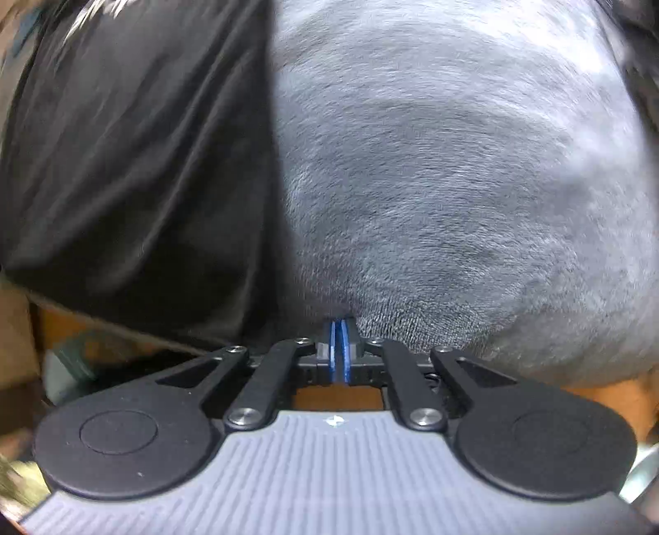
1. From where this photo was taken, how far away is the grey blanket located at <452, 185>? Roughly is fine. Say it as you would aloud.
One hundred forty-seven millimetres.
2. Would you say pixel <515, 196> lies more than 79 millimetres from where the camera is? True or false?
True.
3. Give me the direct distance from pixel <433, 171> to the grey blanket located at <452, 185>. Roughly is fine. Say it as you would aloud.
Thirteen millimetres.
4. Please tell me the depth of pixel <389, 525> as seen from the camera. Roughly is fine. Say it as you would aloud.
Thirty-two millimetres.
5. Find the real distance, not the image one, between pixel <361, 167> and pixel <400, 107>. Roughly is fine. Say it as you would aloud.
Forty-one millimetres.
6. Next, the distance between pixel <443, 361> and pixel <389, 525>. Roughly is fine. Say it as you would aloud.
Fifty-nine millimetres.
7. Can you tell me whether pixel <469, 98> or pixel <443, 361> is closer to the camera?
Pixel <443, 361>.
8. How far does pixel <400, 107> lie from the point of view of this shot? Roughly is fine. Say it as you would aloud.
One hundred forty-eight millimetres.
